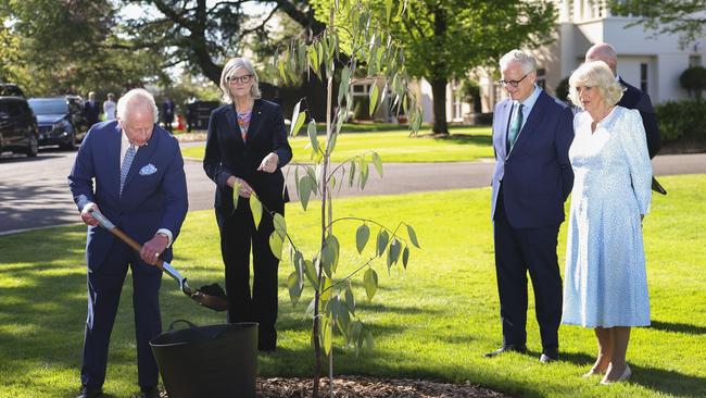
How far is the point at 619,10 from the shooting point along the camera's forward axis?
1148 inches

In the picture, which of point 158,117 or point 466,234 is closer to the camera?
point 158,117

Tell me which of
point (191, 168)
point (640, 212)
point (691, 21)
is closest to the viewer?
point (640, 212)

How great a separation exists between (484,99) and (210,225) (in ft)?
147

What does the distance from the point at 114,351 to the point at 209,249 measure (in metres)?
5.40

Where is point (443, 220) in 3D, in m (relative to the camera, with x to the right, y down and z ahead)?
(1.32, 0.31, 14.77)

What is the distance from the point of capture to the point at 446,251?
39.6 feet

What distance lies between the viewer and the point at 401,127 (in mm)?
50375

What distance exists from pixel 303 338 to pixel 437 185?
12.1 metres

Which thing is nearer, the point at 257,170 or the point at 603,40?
the point at 257,170

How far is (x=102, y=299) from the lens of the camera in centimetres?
588

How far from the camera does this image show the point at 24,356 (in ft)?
23.5

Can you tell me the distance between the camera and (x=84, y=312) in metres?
8.80

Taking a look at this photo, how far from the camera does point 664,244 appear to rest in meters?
12.1

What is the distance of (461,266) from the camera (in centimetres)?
1094

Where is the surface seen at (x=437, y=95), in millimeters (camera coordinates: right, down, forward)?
(3163, -3897, 38031)

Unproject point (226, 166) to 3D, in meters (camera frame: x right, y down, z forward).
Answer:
(-0.87, -0.22, 6.97)

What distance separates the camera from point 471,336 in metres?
7.55

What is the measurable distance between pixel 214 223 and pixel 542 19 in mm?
26861

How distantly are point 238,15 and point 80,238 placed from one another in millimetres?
39823

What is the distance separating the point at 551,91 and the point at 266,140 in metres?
46.5

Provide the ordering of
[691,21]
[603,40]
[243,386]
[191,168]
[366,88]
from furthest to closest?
[366,88] > [603,40] > [691,21] > [191,168] > [243,386]

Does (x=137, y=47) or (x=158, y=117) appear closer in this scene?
(x=158, y=117)
